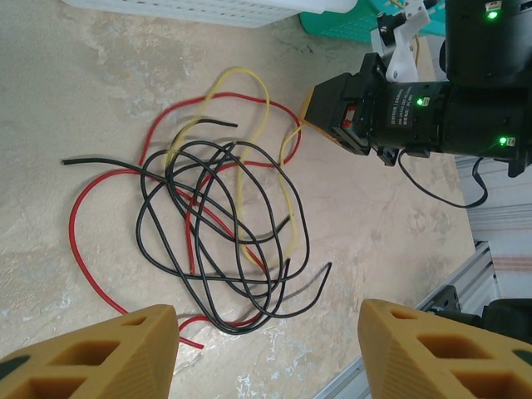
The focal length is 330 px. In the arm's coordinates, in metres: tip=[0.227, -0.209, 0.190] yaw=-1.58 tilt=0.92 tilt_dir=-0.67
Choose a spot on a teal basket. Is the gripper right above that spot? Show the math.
Teal basket: at (353, 25)
Going straight down, the gripper lands at: (109, 287)
Offset right in the picture ≈ 0.211 m
Offset up in the picture ≈ 0.283 m
Picture right, in the arm's axes = (cos(yaw), sin(yaw)) = (cos(-1.58), sin(-1.58)) = (-0.009, -1.000)
Picture up, in the arm's axes = (-sin(yaw), cos(yaw)) = (1.000, -0.009)
Move = offset right × picture right + offset up × picture up = 0.211 × (-0.009, -1.000) + 0.283 × (1.000, -0.009) = (0.281, -0.214) m
Goal = tip + move = (0.227, -0.209) + (0.281, -0.214) = (0.508, -0.423) m
Length of the move = √(0.281² + (-0.214)²) = 0.353 m
Lined up (within 0.02 m)? 0.353 ≥ 0.02, so no
